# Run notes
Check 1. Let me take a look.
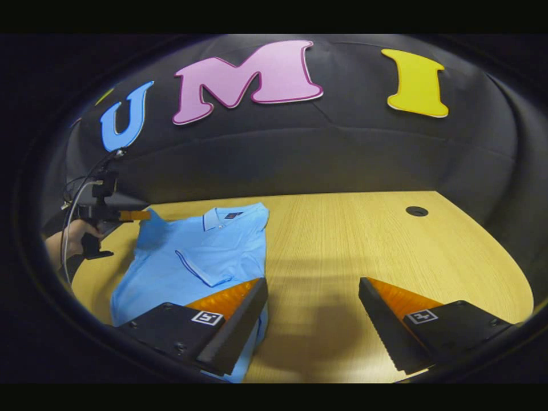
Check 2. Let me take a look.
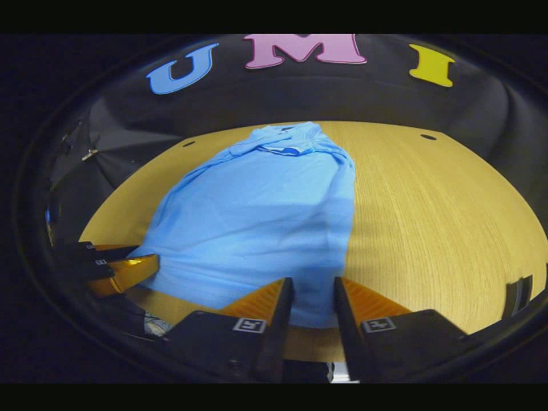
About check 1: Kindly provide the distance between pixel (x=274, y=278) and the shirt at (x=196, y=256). 18.2 centimeters
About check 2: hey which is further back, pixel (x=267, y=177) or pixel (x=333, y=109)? pixel (x=333, y=109)
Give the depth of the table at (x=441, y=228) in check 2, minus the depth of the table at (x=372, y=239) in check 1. -13.3 centimeters
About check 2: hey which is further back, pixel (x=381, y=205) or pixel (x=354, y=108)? pixel (x=354, y=108)
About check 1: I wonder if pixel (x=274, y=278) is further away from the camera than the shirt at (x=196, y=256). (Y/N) N
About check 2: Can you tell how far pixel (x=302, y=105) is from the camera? 54.0 centimeters
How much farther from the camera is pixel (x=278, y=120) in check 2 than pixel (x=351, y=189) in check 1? 16.5 centimeters
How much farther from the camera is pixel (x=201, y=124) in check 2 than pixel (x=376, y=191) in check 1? 24.4 centimeters
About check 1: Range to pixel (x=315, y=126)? 35.9 centimeters
